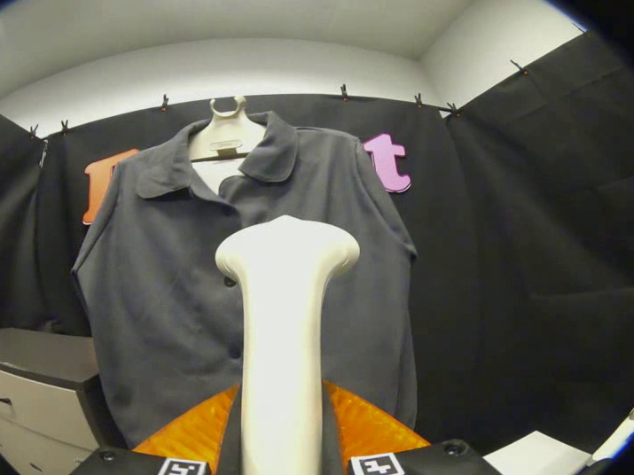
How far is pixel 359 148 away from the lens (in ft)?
1.39

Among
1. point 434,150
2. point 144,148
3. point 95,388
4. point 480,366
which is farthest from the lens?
point 434,150

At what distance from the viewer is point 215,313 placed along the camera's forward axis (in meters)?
0.32

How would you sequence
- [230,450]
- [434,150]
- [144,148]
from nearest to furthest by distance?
[230,450] → [144,148] → [434,150]

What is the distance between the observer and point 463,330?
3.183 feet

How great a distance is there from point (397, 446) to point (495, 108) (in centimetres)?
136.4

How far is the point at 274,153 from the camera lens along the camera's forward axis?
38.7 cm

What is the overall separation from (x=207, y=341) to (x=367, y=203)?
281 mm

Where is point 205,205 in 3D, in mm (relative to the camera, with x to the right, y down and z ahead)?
(-143, -51, 355)

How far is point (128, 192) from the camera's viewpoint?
14.12 inches

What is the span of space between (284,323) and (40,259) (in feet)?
4.39

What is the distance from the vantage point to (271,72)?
4.177 ft

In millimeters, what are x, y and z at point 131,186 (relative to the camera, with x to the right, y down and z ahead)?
(-269, -96, 363)

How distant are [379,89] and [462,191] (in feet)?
2.51

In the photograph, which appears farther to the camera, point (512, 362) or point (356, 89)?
point (356, 89)

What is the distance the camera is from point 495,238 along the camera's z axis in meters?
0.99

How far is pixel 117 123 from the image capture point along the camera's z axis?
3.430 feet

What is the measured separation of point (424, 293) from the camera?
1001 mm

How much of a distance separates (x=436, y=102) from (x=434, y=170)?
66.0cm

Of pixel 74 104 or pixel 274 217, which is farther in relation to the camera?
pixel 74 104

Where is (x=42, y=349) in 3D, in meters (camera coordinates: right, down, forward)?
(-0.546, 0.242, 0.339)

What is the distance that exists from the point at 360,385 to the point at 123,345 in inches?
11.93

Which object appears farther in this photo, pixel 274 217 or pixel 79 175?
pixel 79 175
